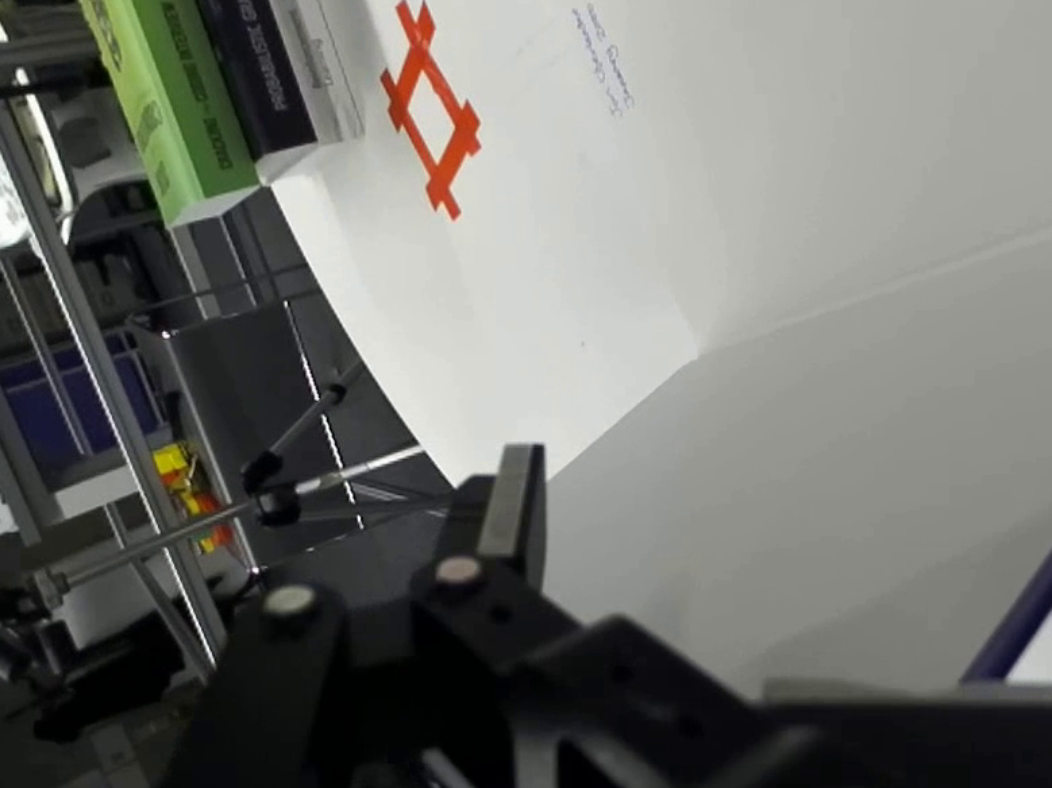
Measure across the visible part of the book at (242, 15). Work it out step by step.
Real size: about 4.7 cm
Edges: (207, 28), (269, 6)
Size in pixels = sqrt((269 - 207)^2 + (28 - 6)^2) = 66 px
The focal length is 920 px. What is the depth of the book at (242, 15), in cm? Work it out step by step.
Distance from the camera = focal length * real size / size in pixels = 920 * 4.7 / 66 = 65.5 cm
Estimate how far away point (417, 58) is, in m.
0.599
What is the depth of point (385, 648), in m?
0.113
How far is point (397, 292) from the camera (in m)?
0.779
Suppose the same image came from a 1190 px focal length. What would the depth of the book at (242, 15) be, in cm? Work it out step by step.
Distance from the camera = focal length * real size / size in pixels = 1190 * 4.7 / 66 = 84.7 cm
